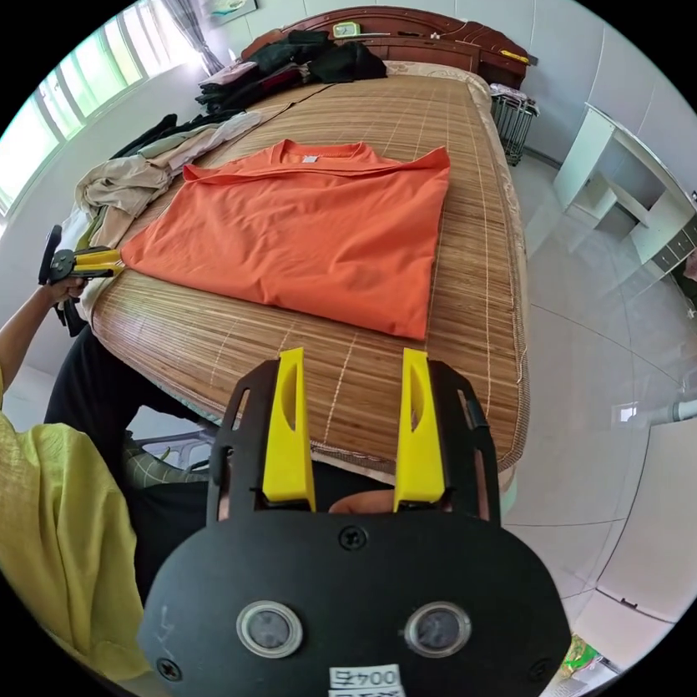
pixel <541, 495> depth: 54.5 cm
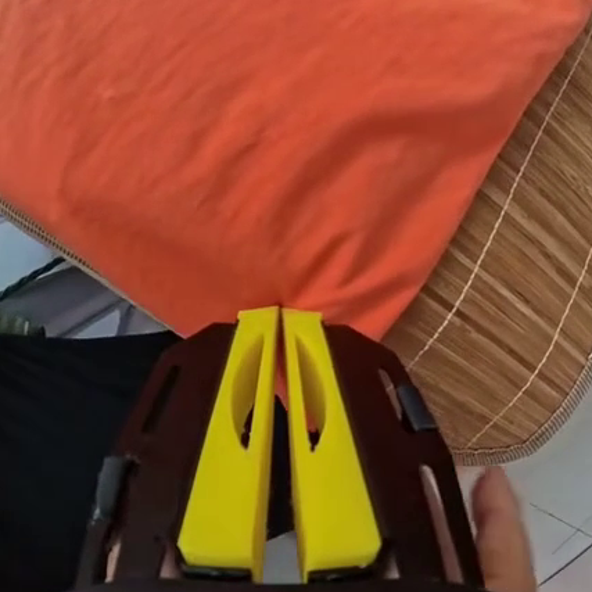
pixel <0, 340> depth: 24.7 cm
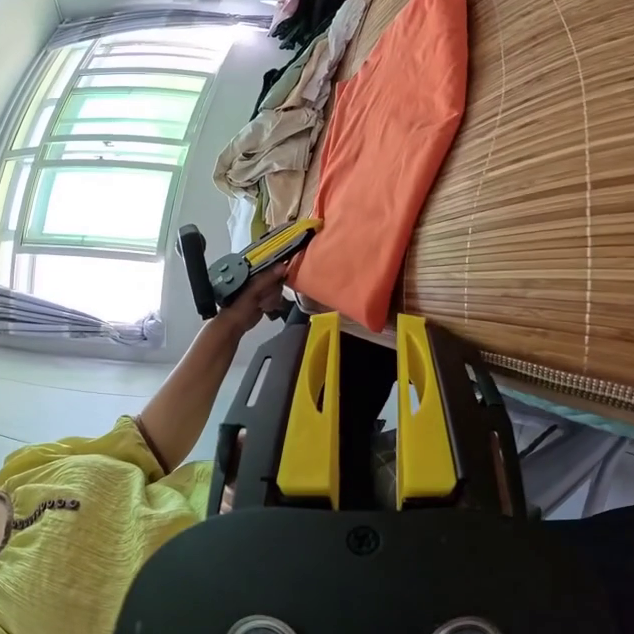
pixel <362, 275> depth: 20.9 cm
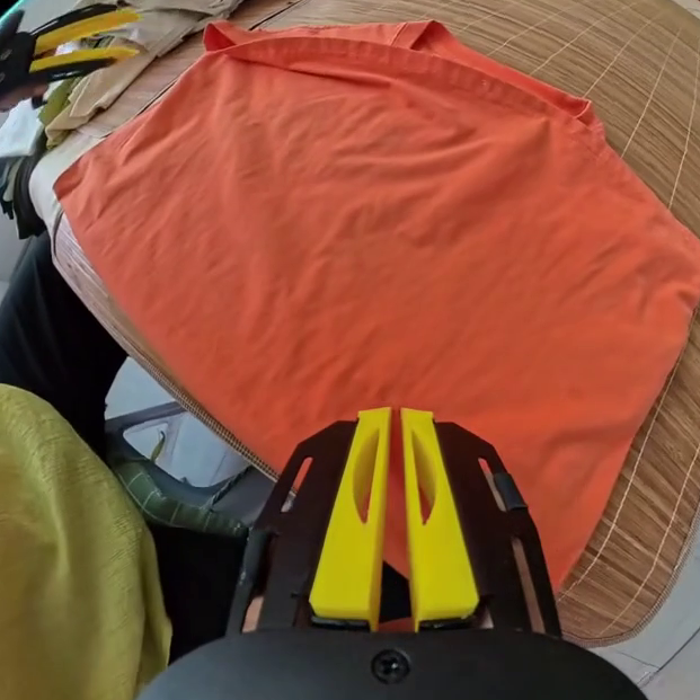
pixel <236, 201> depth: 22.6 cm
